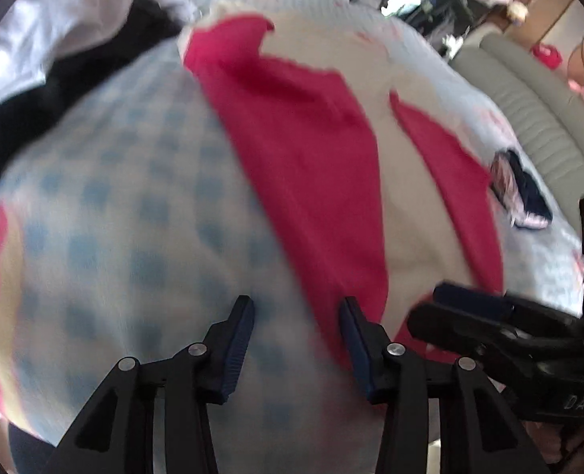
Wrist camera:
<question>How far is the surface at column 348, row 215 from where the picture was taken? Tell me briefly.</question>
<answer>From the viewpoint of this photo, the surface at column 348, row 215 is 14.8cm away.</answer>
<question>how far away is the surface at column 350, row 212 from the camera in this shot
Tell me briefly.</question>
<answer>The surface at column 350, row 212 is at a depth of 15.0cm.</answer>
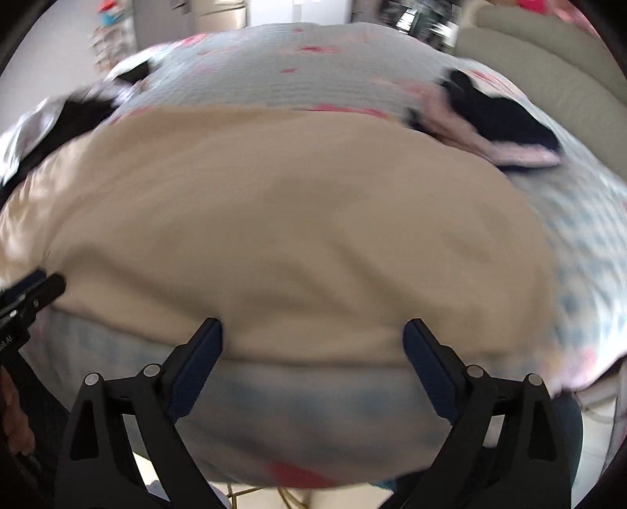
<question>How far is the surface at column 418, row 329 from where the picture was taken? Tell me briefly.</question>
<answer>From the viewpoint of this photo, the surface at column 418, row 329 is 9.8cm away.</answer>
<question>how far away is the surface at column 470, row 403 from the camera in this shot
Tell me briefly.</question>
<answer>The surface at column 470, row 403 is at a depth of 5.1cm.</answer>
